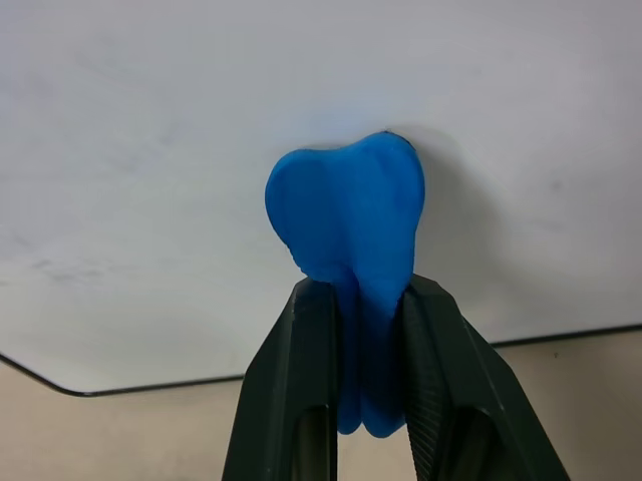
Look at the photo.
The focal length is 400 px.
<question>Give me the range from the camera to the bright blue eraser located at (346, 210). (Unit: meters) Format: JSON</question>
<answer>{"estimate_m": 0.082}</answer>
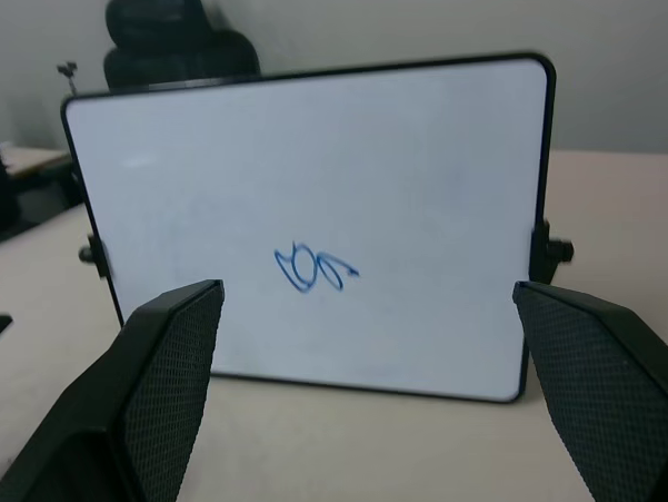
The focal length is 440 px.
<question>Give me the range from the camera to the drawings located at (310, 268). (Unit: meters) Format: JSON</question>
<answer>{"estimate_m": 0.270}</answer>
